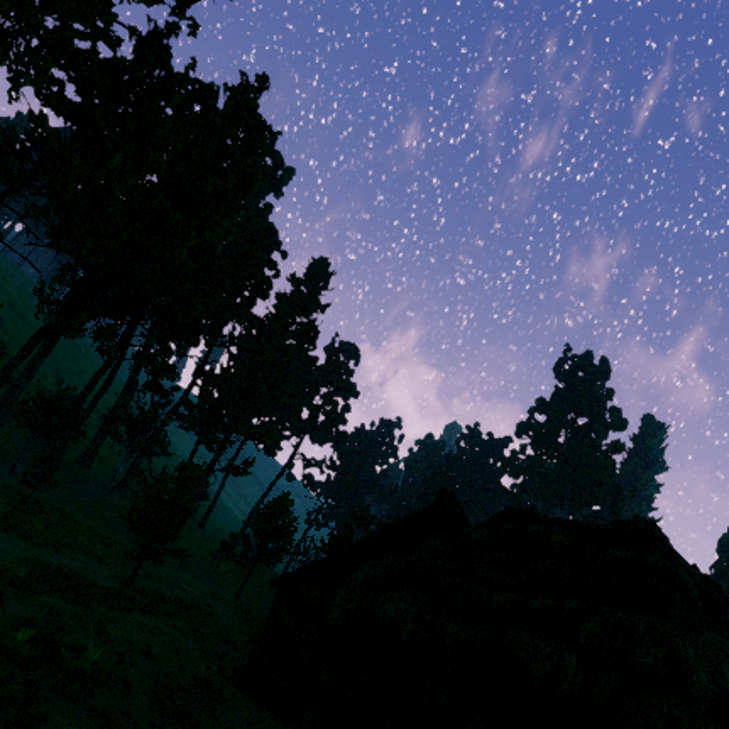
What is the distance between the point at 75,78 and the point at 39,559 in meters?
20.7

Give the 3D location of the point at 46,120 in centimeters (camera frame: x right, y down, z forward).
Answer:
(-1473, -1096, 2682)

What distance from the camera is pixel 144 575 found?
30793 mm

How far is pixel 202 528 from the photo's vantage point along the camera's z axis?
2237 inches

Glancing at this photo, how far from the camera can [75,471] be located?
47.5m

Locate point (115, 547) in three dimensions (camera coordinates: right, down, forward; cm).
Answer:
(-1559, 1155, 3260)

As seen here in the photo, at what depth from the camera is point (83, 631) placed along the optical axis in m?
10.4

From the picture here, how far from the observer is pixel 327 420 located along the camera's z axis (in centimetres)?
6820

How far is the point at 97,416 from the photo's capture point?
73.4 meters

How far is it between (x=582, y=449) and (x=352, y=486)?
33.1 m

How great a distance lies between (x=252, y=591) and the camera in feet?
150

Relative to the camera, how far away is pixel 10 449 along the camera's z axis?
43815 mm

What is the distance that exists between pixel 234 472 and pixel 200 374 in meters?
10.2

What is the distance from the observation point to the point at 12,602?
10244 mm

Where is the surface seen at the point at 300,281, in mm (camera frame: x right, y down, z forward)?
(-7389, -8828, 63014)
